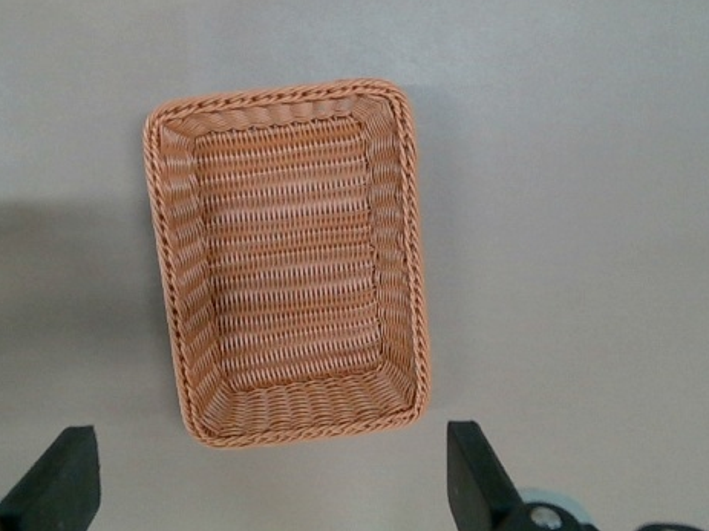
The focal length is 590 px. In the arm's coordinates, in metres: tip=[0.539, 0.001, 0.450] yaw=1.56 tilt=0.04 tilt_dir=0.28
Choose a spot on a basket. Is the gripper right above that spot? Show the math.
Basket: pixel (284, 192)
Spot straight below the gripper: (293, 211)
Error right in the image ≈ -0.009 m
Error up in the image ≈ 0.020 m
Image right, in the arm's axes = (cos(yaw), sin(yaw)) = (cos(1.56), sin(1.56)) = (0.011, 1.000)
Image up, in the arm's axes = (-sin(yaw), cos(yaw)) = (-1.000, 0.011)
Move = error right * image right + error up * image up = -0.009 * (0.011, 1.000) + 0.020 * (-1.000, 0.011) = (-0.020, -0.009) m
Goal = tip + move = (0.539, 0.001) + (-0.020, -0.009) = (0.519, -0.008) m
Distance to move = sqrt((-0.020)^2 + (-0.009)^2) = 0.022 m
Lined up (within 0.02 m)? 0.022 >= 0.02, so no
